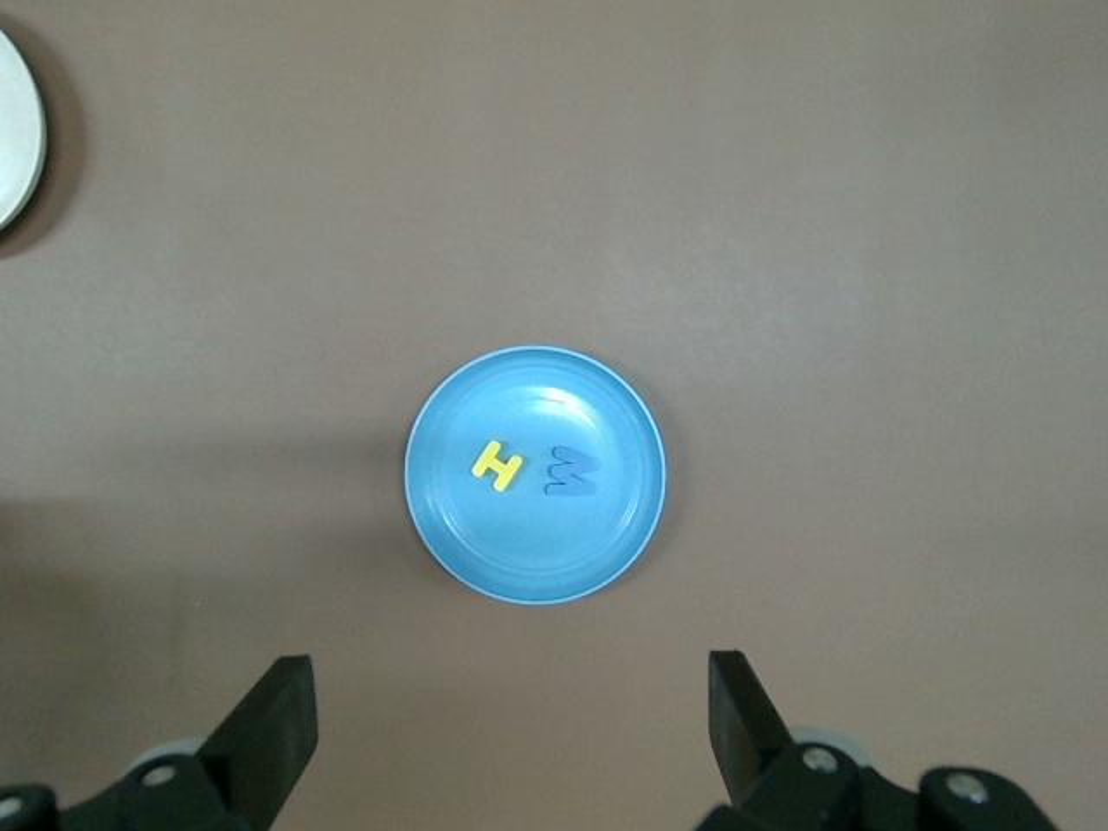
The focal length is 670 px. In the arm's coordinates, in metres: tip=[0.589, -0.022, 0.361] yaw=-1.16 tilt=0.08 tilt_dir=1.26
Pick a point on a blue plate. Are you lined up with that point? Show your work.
Blue plate: pixel (537, 457)
Where the gripper would land: (568, 467)
Offset right in the picture ≈ -0.024 m
Offset up in the picture ≈ 0.007 m
Picture right, in the arm's axes = (cos(yaw), sin(yaw)) = (cos(-1.16), sin(-1.16)) = (0.399, -0.917)
Picture up, in the arm's axes = (-sin(yaw), cos(yaw)) = (0.917, 0.399)
Move = offset right × picture right + offset up × picture up = -0.024 × (0.399, -0.917) + 0.007 × (0.917, 0.399) = (-0.003, 0.025) m
Goal = tip + move = (0.589, -0.022) + (-0.003, 0.025) = (0.586, 0.003) m
Distance to move = √((-0.003)² + 0.025²) = 0.025 m
Lined up (within 0.02 m)? 0.025 ≥ 0.02, so no
